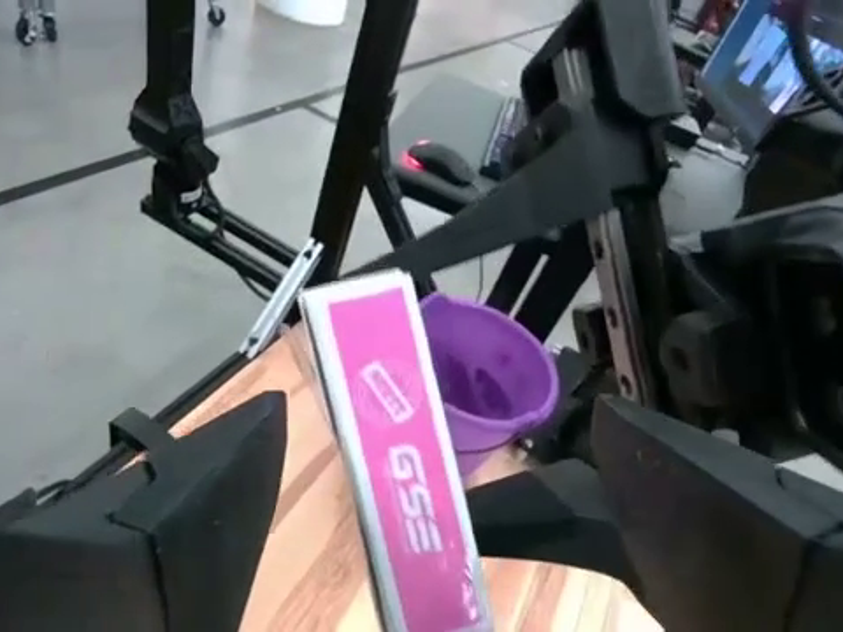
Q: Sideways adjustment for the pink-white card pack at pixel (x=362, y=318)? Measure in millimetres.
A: Roughly 15 millimetres left.
